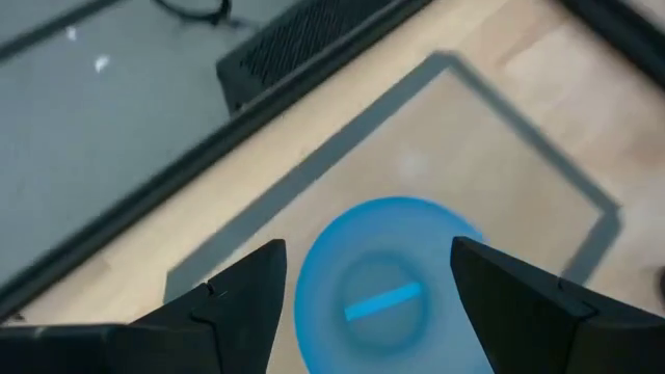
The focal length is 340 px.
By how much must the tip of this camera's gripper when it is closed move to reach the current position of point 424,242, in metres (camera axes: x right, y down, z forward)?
(0.070, 0.028, 0.194)

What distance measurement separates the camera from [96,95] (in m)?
1.191

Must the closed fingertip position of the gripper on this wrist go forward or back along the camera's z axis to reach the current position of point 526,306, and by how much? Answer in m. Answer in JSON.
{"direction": "back", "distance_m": 0.039}

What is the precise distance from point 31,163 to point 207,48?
0.717 metres

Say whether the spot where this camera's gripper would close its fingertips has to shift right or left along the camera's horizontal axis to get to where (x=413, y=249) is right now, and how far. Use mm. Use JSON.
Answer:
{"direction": "right", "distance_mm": 62}

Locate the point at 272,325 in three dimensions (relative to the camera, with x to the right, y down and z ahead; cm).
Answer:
(-1.7, 3.7, 9.2)

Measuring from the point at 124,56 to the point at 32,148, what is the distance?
0.443 m

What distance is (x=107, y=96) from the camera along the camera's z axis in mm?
1196

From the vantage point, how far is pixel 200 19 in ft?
4.406

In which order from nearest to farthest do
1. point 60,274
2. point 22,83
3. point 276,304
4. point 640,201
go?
point 276,304
point 60,274
point 640,201
point 22,83

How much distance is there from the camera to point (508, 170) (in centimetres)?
37.8

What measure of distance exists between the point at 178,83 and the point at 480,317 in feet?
4.562

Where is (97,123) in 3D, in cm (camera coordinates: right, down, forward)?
(-83.1, -23.6, 116.3)

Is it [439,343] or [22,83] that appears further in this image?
[22,83]

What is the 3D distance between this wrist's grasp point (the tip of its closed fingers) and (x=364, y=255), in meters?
0.210

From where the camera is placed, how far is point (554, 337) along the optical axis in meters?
0.063

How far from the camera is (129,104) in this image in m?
1.200

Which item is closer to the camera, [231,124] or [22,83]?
[231,124]

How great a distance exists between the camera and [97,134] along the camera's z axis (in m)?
1.152

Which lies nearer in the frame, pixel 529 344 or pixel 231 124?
pixel 529 344

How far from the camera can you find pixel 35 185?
1.076 m

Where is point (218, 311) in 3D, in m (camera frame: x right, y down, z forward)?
(-0.022, 0.022, 0.062)

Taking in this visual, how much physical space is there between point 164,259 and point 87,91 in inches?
48.16

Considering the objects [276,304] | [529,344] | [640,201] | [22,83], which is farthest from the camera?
[22,83]

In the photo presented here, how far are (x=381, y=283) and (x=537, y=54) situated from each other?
14.32 inches

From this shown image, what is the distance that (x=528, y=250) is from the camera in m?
0.353

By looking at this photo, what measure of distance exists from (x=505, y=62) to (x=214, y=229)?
39.8 cm
